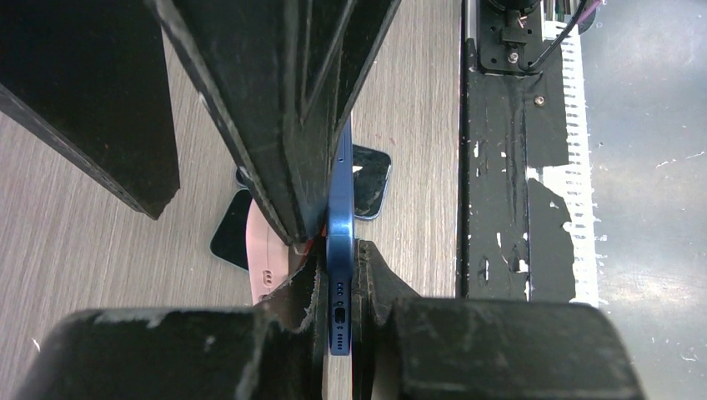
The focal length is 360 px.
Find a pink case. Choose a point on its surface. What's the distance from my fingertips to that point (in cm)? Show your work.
Where the fingertips would meet: pixel (345, 245), depth: about 14.9 cm
Pink case: pixel (266, 249), depth: about 9.8 cm
Ahead = object depth - fingertip depth = 9.8 - 14.9 = -5.1 cm
Right of the fingertips: about -2.0 cm
Down from the fingertips: about -0.5 cm
Distance = sqrt(ahead^2 + right^2 + down^2) = sqrt((-5.1)^2 + (-2.0)^2 + (-0.5)^2) = 5.5 cm
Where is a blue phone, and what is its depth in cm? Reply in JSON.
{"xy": [339, 208], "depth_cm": 10.2}
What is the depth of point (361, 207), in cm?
34.8
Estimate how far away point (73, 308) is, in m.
0.328
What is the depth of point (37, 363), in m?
0.031
